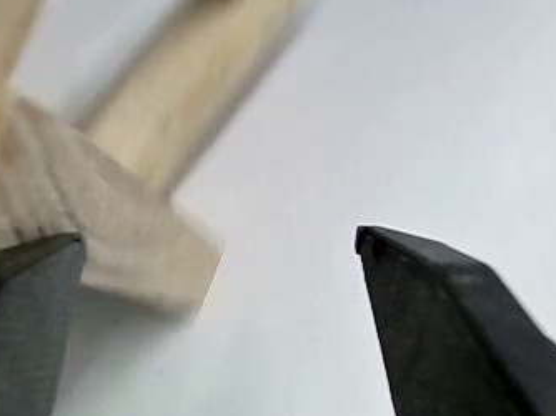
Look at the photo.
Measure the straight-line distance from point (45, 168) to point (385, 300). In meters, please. 0.067 m
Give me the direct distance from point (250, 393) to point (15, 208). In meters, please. 0.126 m
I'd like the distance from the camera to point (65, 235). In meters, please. 0.092 m
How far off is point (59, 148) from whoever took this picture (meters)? 0.095 m
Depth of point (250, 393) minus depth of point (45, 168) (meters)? 0.095 m
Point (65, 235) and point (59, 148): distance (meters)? 0.017 m
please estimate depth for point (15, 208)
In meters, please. 0.088 m
